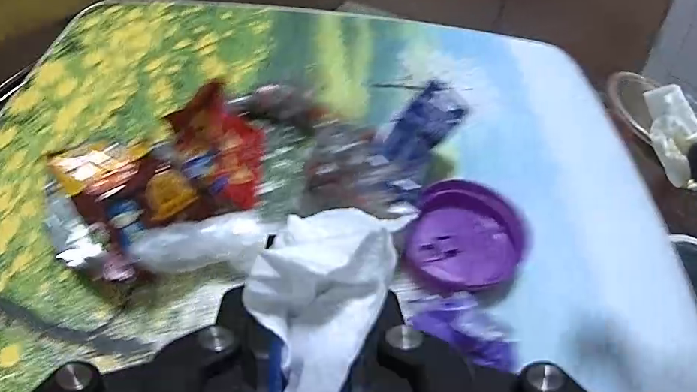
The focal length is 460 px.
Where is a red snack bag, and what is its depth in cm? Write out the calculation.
Pixel: (218, 145)
Endpoints: (185, 105), (256, 194)
Apparent span = sqrt((256 - 185)^2 + (194 - 105)^2) = 114 px
Actual span ≈ 7.5 cm
Distance from the camera = focal length * actual span / apparent span = 460 * 7.5 / 114 = 30.3 cm
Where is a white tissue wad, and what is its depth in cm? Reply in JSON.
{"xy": [318, 287], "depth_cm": 8.9}
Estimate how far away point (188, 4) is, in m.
0.506
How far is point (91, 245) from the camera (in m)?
0.237
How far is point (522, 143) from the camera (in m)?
0.374
